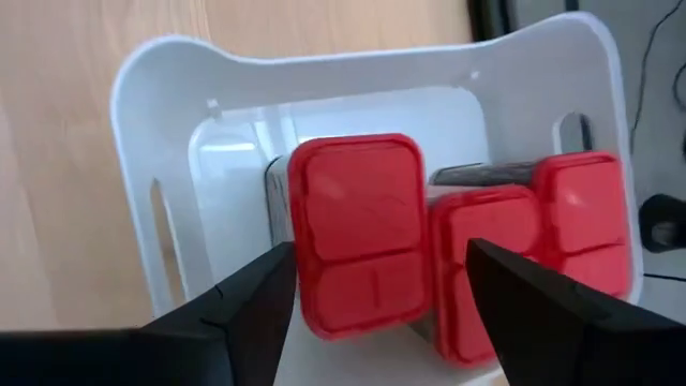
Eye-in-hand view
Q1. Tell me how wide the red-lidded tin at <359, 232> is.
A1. around 4.5cm

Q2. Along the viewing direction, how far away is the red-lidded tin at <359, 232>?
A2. around 10.8cm

